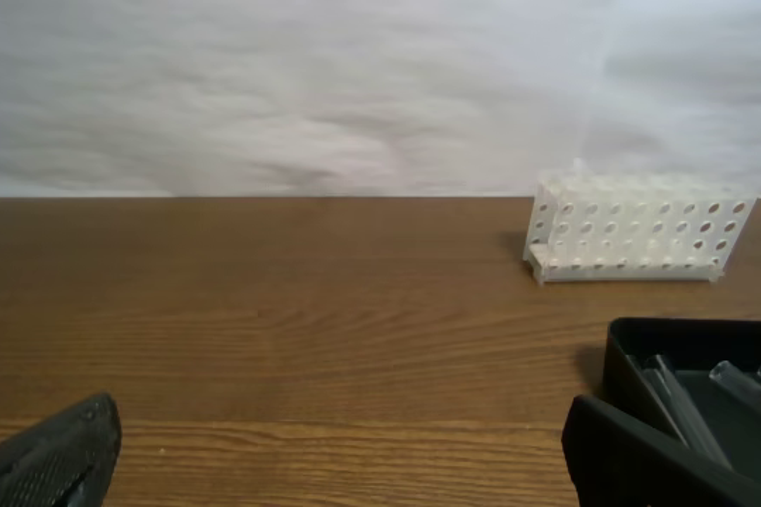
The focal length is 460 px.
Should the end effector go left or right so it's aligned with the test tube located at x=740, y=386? Right, that's it.
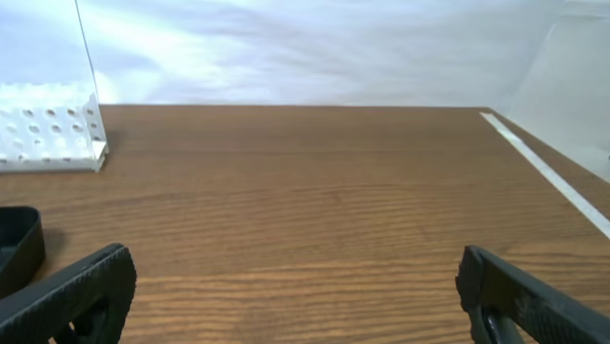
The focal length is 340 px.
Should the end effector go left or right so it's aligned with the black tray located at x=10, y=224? Left, that's it.
